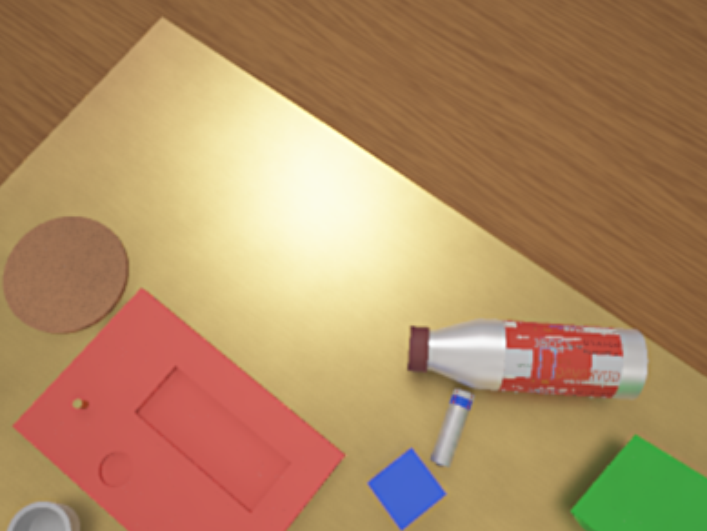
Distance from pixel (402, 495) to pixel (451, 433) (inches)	2 in
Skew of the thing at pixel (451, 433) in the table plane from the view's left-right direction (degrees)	68°
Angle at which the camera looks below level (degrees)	71°
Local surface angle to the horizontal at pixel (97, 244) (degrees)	0°
